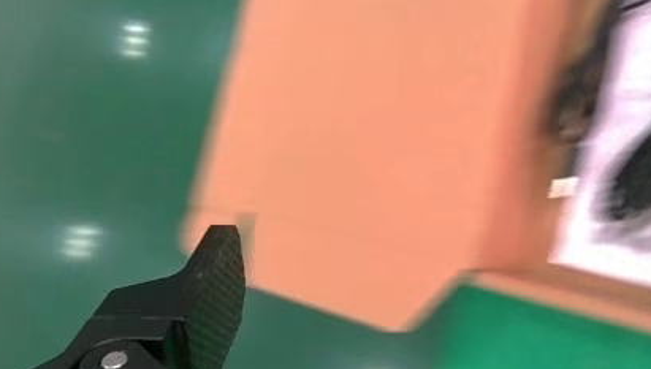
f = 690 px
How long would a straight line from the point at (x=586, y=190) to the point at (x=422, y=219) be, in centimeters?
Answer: 9.6 centimeters
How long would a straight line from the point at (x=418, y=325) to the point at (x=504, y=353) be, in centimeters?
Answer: 6.3 centimeters
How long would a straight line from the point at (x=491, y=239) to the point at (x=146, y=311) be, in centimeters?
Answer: 28.6 centimeters
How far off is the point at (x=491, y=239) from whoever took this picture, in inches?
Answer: 15.1 inches
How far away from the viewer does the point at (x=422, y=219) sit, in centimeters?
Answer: 40.2 centimeters
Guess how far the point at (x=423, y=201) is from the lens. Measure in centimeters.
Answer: 40.4 centimeters
